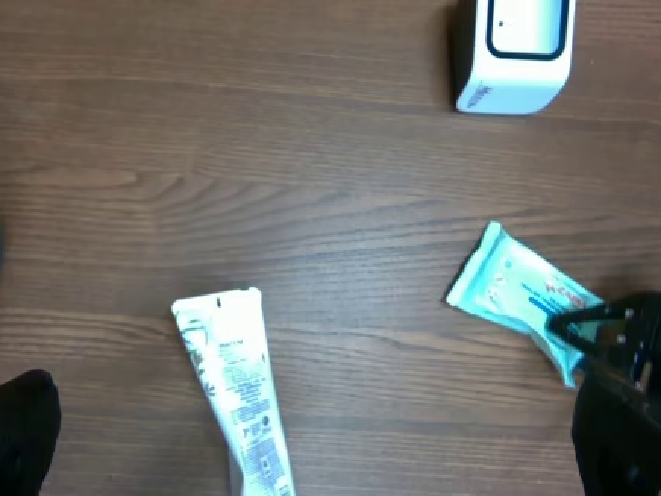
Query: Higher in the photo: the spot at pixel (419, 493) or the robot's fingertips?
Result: the robot's fingertips
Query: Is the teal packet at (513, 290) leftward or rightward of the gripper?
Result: right
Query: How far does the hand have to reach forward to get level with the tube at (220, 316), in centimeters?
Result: 24 cm
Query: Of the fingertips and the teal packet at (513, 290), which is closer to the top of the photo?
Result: the teal packet at (513, 290)
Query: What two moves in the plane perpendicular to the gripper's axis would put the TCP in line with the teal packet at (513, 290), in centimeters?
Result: right: 18 cm / down: 17 cm
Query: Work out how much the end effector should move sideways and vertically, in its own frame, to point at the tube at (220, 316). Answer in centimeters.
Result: left: 7 cm / down: 16 cm
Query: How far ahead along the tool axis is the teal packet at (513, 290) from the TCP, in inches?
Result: 11 in
